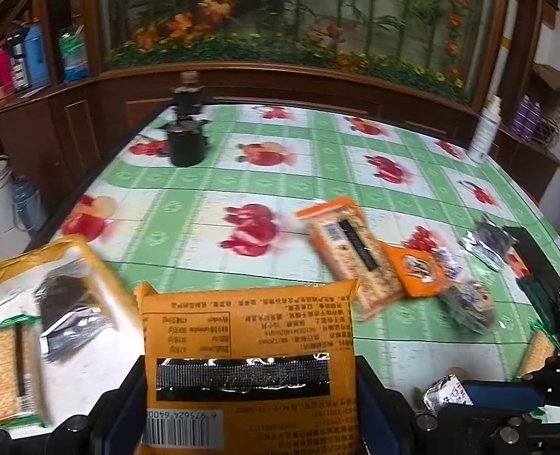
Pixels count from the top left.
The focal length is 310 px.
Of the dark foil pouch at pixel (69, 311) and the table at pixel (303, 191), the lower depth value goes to the dark foil pouch.
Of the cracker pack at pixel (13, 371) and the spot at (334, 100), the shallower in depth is the cracker pack at pixel (13, 371).
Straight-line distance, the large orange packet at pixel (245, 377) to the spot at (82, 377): 7.1 in.
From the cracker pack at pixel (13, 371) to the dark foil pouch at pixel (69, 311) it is 2.9 in.
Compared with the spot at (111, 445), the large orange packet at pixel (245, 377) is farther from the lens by 1.4 in.
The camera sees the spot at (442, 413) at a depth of 4.8 in.
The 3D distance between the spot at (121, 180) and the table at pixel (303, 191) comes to 10.1 in.
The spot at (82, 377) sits 7.2 in from the camera.
